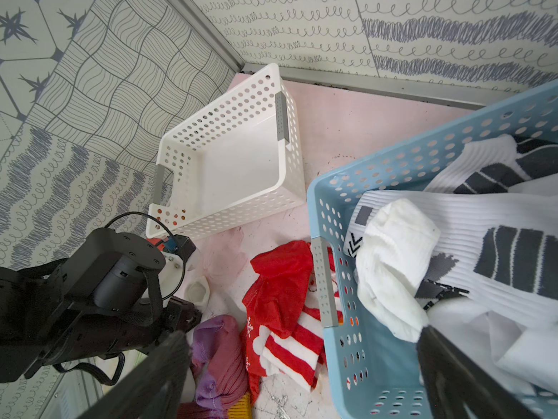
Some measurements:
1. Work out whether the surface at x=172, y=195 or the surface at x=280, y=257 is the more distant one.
surface at x=172, y=195
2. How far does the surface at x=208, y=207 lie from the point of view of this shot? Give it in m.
0.497
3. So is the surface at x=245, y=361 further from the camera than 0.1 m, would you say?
Yes.
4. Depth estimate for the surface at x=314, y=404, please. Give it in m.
0.283
